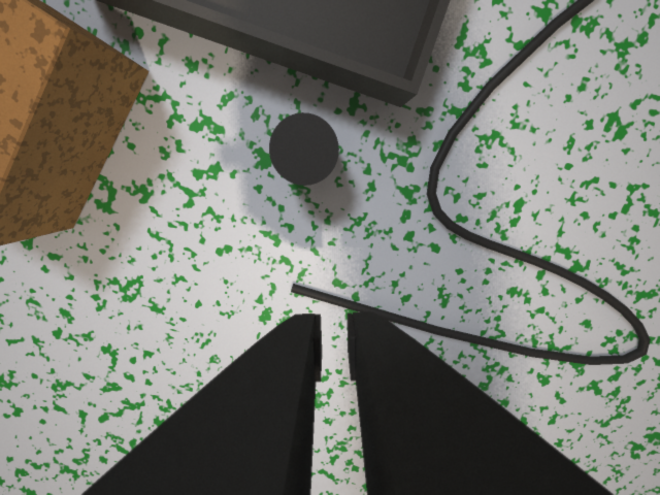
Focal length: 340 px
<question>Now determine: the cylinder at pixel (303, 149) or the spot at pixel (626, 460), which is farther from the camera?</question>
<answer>The spot at pixel (626, 460)</answer>
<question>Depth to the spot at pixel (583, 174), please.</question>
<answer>18.3 centimetres</answer>
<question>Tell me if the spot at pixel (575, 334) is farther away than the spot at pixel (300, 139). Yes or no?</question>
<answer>Yes</answer>
